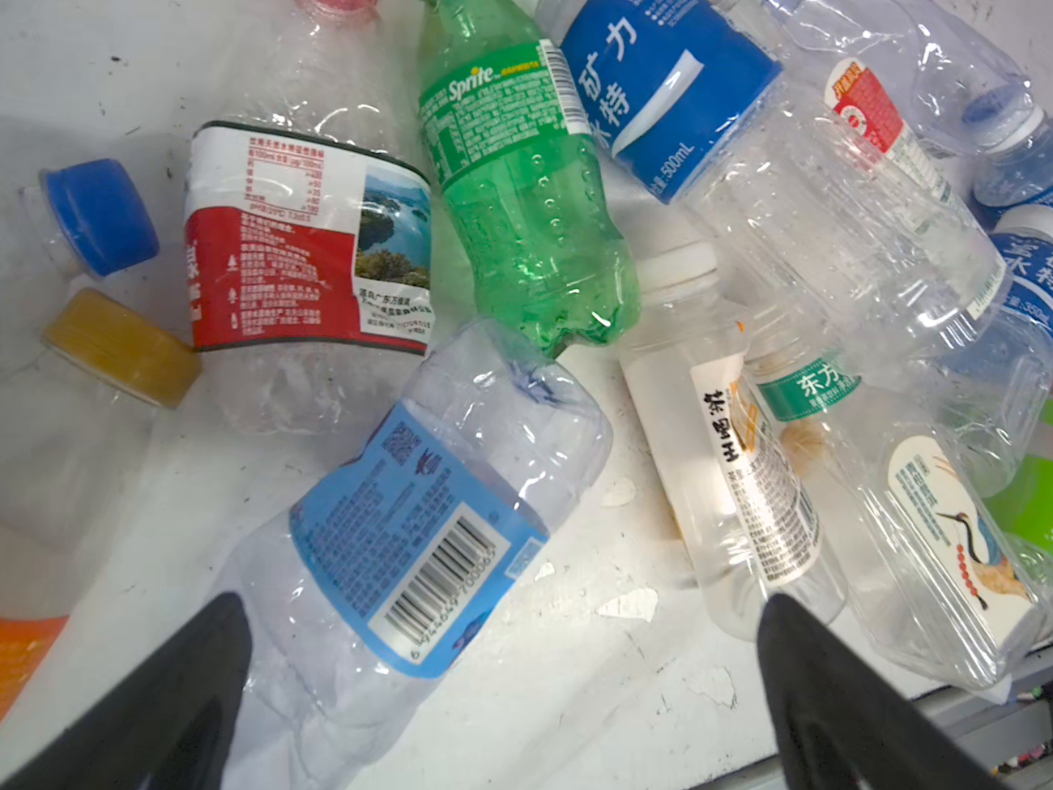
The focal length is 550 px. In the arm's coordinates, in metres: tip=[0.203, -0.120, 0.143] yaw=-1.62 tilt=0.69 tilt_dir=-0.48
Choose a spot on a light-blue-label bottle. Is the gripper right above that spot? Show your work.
Light-blue-label bottle: pixel (419, 537)
Where the gripper would land: (438, 554)
Error right in the image ≈ -0.005 m
Error up in the image ≈ 0.004 m
Image right, in the arm's axes = (cos(yaw), sin(yaw)) = (cos(-1.62), sin(-1.62)) = (-0.049, -0.999)
Image up, in the arm's axes = (-sin(yaw), cos(yaw)) = (0.999, -0.049)
Move = error right · image right + error up · image up = -0.005 · (-0.049, -0.999) + 0.004 · (0.999, -0.049) = (0.004, 0.005) m
Goal = tip + move = (0.203, -0.120) + (0.004, 0.005) = (0.207, -0.115) m
Length of the move = √(0.004² + 0.005²) = 0.006 m
Lined up (within 0.02 m)? 0.006 < 0.02, so yes
